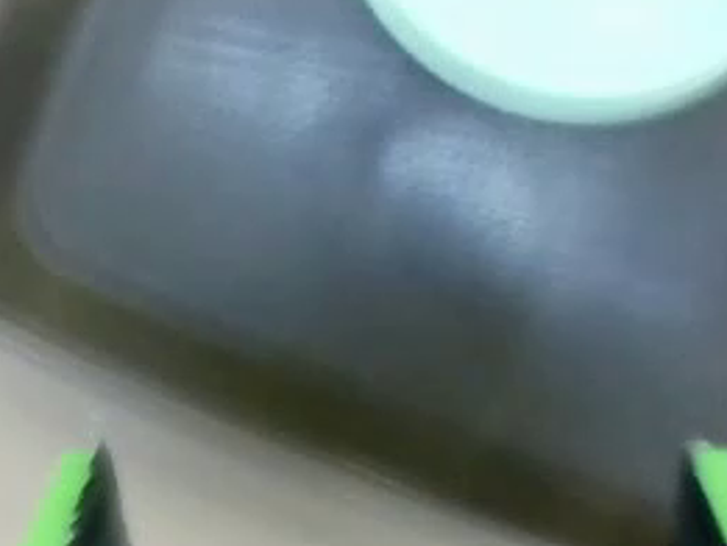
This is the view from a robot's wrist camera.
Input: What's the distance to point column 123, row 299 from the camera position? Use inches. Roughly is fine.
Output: roughly 11 inches
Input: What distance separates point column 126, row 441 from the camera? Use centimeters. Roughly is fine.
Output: roughly 29 centimeters
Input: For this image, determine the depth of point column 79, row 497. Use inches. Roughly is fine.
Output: roughly 5 inches
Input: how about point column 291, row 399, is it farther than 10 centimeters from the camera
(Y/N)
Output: Y
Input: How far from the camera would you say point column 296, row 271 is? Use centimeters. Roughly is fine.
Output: roughly 28 centimeters
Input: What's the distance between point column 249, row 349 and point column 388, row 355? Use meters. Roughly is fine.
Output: roughly 0.04 meters
